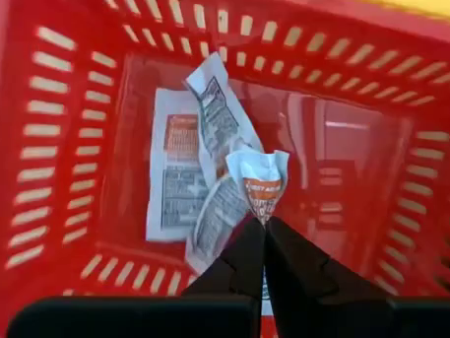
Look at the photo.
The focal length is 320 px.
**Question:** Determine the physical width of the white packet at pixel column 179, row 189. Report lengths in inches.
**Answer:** 0.8 inches

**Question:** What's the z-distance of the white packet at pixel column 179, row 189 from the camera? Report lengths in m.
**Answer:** 0.132 metres

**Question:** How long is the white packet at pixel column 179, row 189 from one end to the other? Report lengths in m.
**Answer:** 0.062 metres

